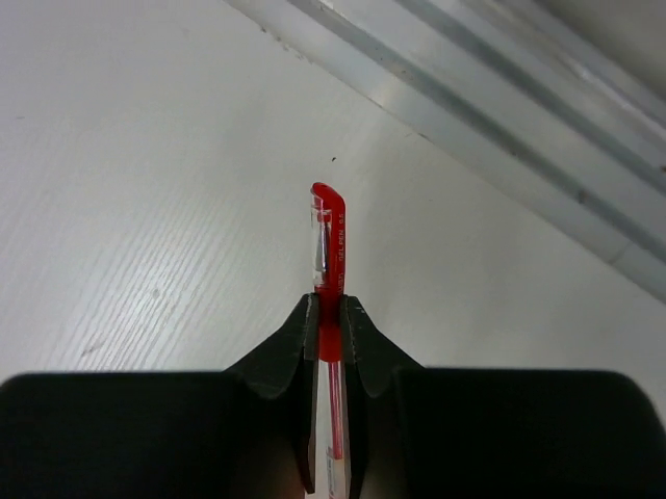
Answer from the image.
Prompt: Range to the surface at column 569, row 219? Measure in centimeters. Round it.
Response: The depth is 23 cm.

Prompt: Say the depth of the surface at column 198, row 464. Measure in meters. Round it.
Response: It's roughly 0.03 m from the lens.

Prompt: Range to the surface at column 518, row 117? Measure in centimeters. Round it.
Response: 22 cm, roughly.

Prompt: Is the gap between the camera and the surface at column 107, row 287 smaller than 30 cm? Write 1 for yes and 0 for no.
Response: 1

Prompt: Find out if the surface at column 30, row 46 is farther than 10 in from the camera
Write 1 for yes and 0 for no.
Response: 0

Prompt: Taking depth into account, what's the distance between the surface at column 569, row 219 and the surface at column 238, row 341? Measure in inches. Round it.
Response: Approximately 8 in.

